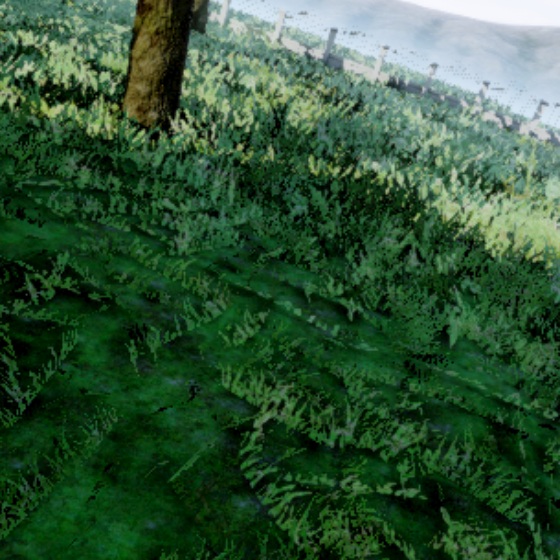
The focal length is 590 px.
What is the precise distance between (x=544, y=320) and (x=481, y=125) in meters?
24.5

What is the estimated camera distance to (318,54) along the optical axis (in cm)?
3431

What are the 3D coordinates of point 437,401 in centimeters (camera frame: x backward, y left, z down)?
(-544, -146, 113)

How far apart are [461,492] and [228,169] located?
6610mm

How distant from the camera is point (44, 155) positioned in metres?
7.57

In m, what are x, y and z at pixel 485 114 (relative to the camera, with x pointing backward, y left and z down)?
(-33.34, -11.53, -9.24)

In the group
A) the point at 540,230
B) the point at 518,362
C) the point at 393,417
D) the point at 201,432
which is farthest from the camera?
the point at 540,230

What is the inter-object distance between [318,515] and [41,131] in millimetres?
6978

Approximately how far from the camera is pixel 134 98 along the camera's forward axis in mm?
9781

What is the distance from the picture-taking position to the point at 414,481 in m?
4.32

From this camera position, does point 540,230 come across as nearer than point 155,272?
No

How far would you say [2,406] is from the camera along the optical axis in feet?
12.2

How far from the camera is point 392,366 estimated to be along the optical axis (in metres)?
5.76

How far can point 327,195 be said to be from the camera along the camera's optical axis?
32.0 ft

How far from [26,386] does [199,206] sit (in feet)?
14.2

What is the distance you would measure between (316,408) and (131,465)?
1.67m

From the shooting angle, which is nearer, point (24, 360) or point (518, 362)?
point (24, 360)

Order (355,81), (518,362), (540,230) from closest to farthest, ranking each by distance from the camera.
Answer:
(518,362)
(540,230)
(355,81)

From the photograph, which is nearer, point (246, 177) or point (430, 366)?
point (430, 366)

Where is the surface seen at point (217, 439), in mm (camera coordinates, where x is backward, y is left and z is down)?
(-4066, 437, 1117)

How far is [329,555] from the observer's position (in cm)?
339

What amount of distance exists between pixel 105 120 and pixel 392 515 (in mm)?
7451

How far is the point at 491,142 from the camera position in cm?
2476
